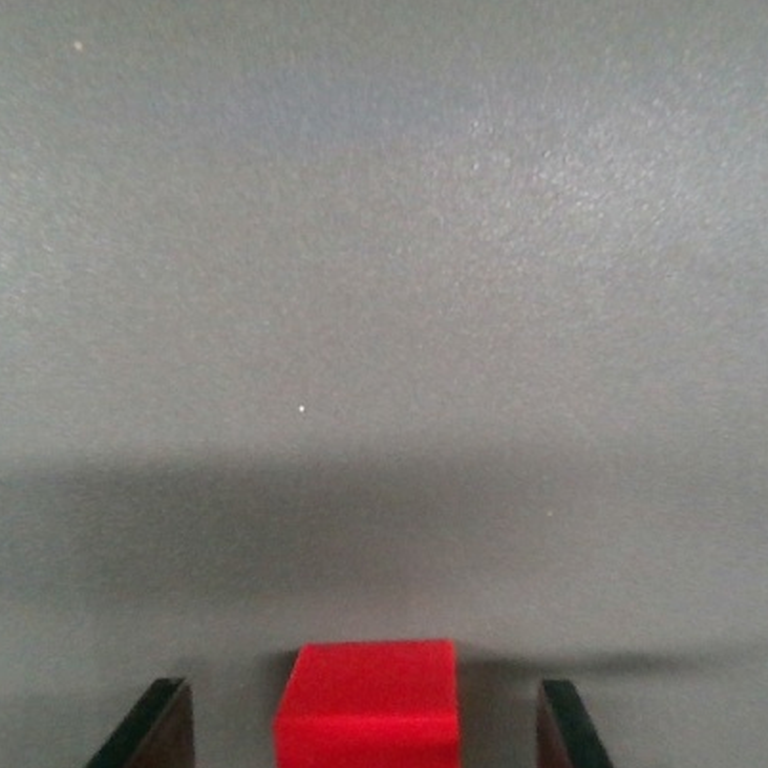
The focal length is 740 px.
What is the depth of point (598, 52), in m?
0.150
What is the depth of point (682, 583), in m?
0.165
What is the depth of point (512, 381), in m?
0.160
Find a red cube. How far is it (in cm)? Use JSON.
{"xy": [367, 717], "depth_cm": 13.5}
